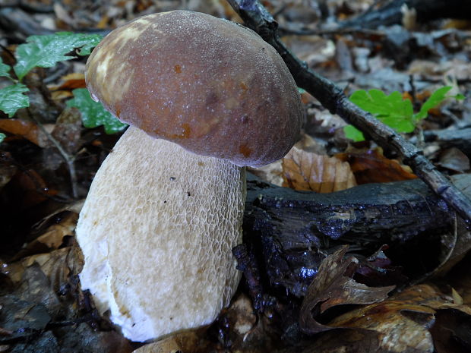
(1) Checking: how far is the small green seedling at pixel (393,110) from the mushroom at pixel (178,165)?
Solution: about 0.169 m
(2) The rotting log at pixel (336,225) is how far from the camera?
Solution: about 0.225 m
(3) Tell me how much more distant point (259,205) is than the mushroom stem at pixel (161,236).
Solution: about 0.044 m
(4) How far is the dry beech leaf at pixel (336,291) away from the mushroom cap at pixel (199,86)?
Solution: about 0.103 m
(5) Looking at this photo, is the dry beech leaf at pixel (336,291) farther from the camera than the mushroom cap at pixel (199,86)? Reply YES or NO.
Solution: YES
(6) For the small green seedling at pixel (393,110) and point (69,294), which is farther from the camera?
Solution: the small green seedling at pixel (393,110)
